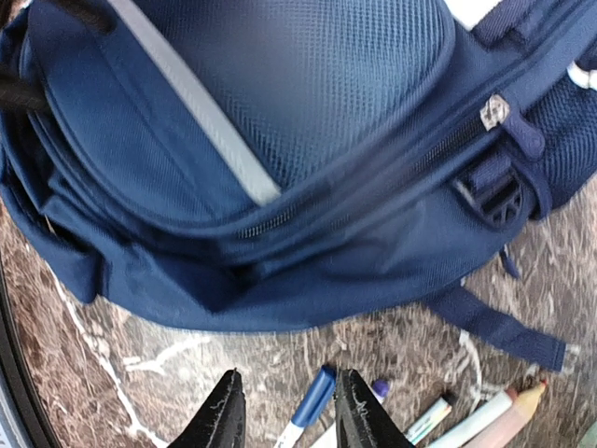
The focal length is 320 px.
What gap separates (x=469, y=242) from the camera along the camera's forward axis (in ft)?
0.433

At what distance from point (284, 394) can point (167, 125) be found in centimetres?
15.9

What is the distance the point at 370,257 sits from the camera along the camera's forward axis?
0.139 m

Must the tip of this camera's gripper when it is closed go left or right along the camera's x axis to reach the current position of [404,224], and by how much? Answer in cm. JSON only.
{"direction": "right", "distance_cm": 5.1}

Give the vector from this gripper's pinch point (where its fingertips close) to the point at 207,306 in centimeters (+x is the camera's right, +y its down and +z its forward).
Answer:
(-3.1, -2.2, 2.0)

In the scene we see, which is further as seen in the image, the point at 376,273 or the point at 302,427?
the point at 302,427

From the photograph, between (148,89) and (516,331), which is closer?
(148,89)

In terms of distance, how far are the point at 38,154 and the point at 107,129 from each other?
0.177 feet

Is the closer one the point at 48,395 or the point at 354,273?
the point at 354,273

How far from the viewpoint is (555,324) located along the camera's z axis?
164 millimetres

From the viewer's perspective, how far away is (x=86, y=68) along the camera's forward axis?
0.388 ft

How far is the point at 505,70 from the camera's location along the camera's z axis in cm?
10.8

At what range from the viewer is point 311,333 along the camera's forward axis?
0.176 meters

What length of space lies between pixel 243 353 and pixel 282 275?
7.4 cm

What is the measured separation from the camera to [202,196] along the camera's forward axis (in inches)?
4.71

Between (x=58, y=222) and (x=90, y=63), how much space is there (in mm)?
77

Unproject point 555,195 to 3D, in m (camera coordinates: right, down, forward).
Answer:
(0.134, -0.015, 0.123)

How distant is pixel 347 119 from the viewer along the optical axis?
106 millimetres

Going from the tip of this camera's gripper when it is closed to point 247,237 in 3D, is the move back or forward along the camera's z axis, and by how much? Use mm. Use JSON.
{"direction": "forward", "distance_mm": 37}

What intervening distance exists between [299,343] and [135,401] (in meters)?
0.124

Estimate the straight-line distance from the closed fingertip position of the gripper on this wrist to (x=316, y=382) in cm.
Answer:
8.2

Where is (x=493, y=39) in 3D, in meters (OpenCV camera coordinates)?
(0.087, -0.079, 0.101)

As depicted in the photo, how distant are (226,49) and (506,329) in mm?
218

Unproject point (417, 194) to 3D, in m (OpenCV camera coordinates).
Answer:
(0.056, -0.013, 0.132)

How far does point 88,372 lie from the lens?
0.600 ft
